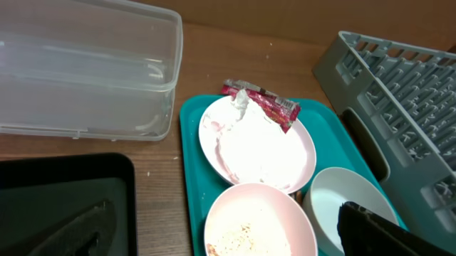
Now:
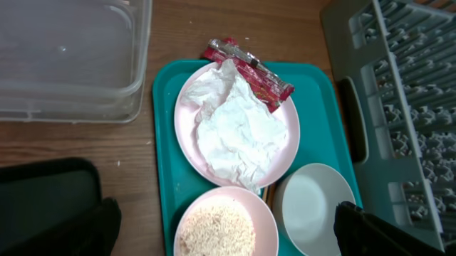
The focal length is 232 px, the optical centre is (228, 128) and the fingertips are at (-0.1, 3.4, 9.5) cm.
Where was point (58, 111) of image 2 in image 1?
[101, 129]
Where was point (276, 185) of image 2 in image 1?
[301, 197]
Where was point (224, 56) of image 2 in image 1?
[237, 89]
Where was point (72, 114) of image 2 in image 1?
[112, 130]
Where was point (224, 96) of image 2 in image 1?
[241, 118]
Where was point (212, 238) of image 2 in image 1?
[243, 244]
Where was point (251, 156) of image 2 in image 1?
[274, 167]
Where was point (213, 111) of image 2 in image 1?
[232, 127]
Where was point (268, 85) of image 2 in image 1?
[277, 108]
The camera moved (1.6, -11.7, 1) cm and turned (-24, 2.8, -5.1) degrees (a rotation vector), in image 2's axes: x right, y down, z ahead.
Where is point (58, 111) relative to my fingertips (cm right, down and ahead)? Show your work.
Match in image 1: (101, 129)
Lens distortion: small
With the camera's turn undone = (101, 129) rotated by (24, -2.8, 5.1) degrees = (76, 10)
Disparity in y = 10 − 111 = -101 px
Pixels from centre = 10 − 128 = -118 px
Depth = (focal length × move down − pixels from centre × move ahead) / disparity = (232 × (-11.7) − (-118) × 1) / (-101) = (-2714.4 − (-118)) / (-101) = -2596.4 / (-101) = 25.7 cm
Right of the camera ≈ -19.2 cm
Down from the camera ≈ -1.9 cm
Offset = (right, down, depth) − fingertips = (-19.2, -1.9, 25.7) − (-0.1, 3.4, 9.5) = (-19.1, -5.3, 16.2) cm
Between the fingers? no
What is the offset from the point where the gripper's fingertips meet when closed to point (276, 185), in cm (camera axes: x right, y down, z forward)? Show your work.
Match in image 1: (301, 197)
Lens distortion: small
With the camera's turn undone = (301, 197) rotated by (24, -2.8, 5.1) degrees = (284, 103)
Disparity in y = 103 − 185 = -82 px
Pixels from centre = 103 − 128 = -25 px
Depth = (focal length × move down − pixels from centre × move ahead) / disparity = (232 × (-11.7) − (-25) × 1) / (-82) = (-2714.4 − (-25)) / (-82) = -2689.4 / (-82) = 32.8 cm
Right of the camera = (x − centre x) × depth / focal length = (276 − 228) × 32.8 / 232 = 6.8 cm
Down from the camera = (y − centre y) × depth / focal length = (185 − 128) × 32.8 / 232 = 8.1 cm
Offset = (right, down, depth) − fingertips = (6.8, 8.1, 32.8) − (-0.1, 3.4, 9.5) = (6.9, 4.7, 23.3) cm
Between the fingers? no
